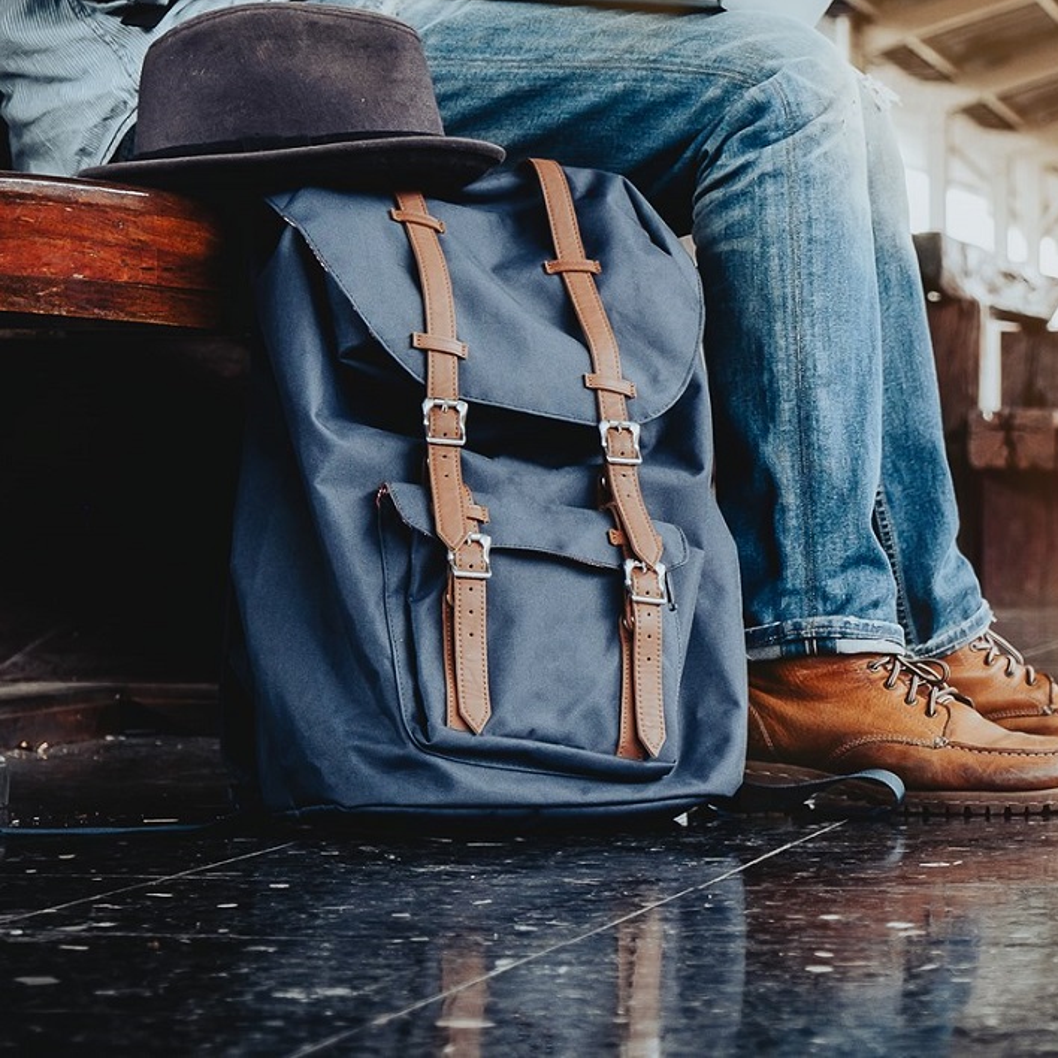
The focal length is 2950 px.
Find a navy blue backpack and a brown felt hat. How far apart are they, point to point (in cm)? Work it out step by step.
Navy blue backpack: at (483, 510), depth ~ 194.9 cm
Brown felt hat: at (293, 108), depth ~ 207.2 cm
Offset in the image plane ~ 30.7 cm
Depth offset = 207.2 - 194.9 = 12.3 cm
Total distance = sqrt(offset in the image plane**2 + depth offset**2) = sqrt(30.7**2 + 12.3**2) = 33.1 cm
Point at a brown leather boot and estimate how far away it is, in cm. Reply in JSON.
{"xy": [906, 735], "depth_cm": 210.6}
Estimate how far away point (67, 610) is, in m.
2.706
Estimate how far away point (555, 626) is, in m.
1.954
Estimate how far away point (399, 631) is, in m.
1.924
